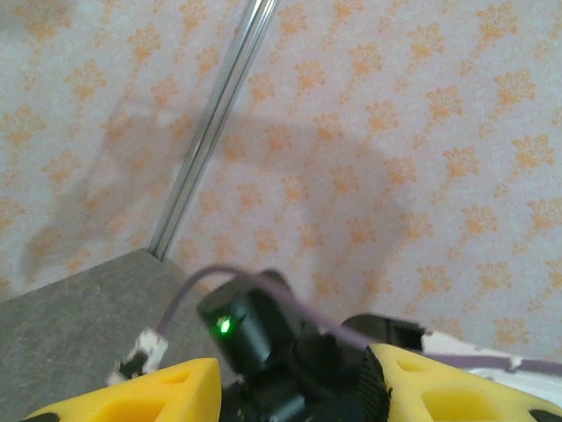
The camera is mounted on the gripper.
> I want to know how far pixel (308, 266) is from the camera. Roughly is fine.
roughly 753 millimetres
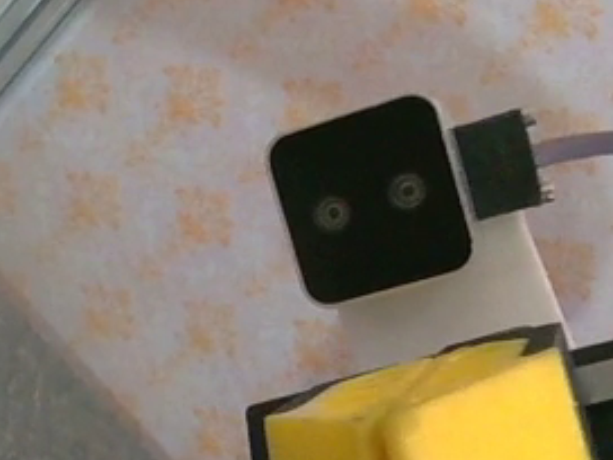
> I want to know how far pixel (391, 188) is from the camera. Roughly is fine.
roughly 199 millimetres
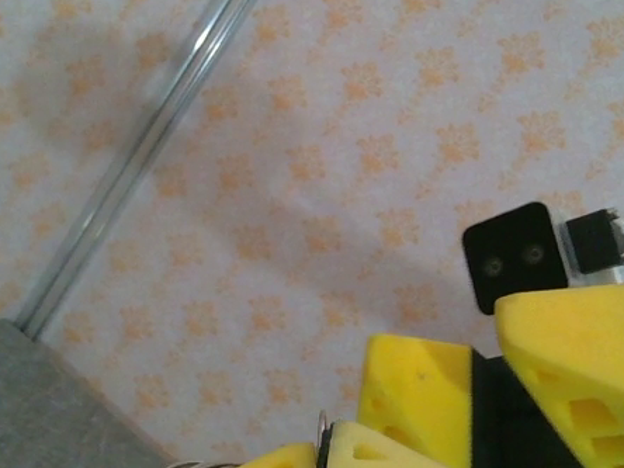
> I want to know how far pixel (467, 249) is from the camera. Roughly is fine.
roughly 241 millimetres
